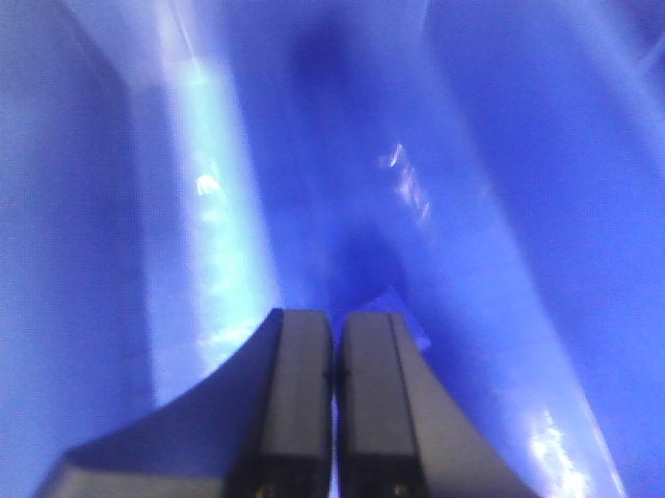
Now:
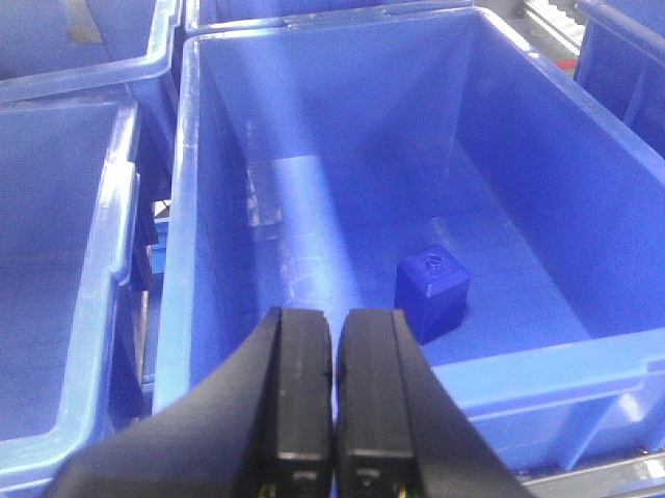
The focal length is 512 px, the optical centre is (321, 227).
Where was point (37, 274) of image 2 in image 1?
out of view
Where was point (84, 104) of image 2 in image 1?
out of view
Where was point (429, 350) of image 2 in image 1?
hidden
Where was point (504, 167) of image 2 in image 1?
[487, 113]
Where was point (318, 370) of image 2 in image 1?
on the gripper
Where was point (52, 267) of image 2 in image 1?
out of view
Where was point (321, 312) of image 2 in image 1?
moved
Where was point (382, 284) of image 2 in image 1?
[315, 299]
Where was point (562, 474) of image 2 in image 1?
out of view
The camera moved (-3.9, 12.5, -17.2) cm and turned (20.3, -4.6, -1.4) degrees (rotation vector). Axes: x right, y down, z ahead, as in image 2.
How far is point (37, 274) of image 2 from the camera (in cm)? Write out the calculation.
Same point in image 1: out of view, so can't triangulate
Estimated depth: about 53.9 cm
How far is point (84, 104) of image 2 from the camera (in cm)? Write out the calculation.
Same point in image 1: out of view, so can't triangulate
Estimated depth: about 47.2 cm
